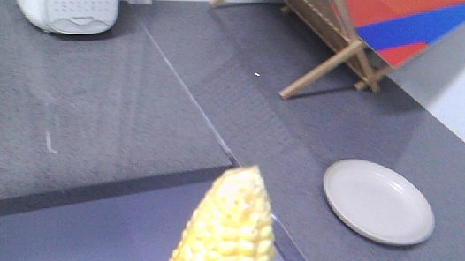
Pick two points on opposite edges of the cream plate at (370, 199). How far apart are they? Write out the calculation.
True size ≈ 20.7 cm
Edge pixels: (324, 176), (432, 230)
Size in pixels = √((432 - 324)² + (230 - 176)²) = 121 px
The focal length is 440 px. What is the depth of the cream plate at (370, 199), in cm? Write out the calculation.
Depth = focal length · true size / size in pixels = 440 · 20.7 / 121 = 75.3 cm
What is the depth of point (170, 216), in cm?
69.9
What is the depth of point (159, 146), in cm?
79.7
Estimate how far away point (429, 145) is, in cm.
100.7
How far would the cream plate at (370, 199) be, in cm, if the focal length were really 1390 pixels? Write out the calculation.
Depth = focal length · true size / size in pixels = 1390 · 20.7 / 121 = 237.8 cm
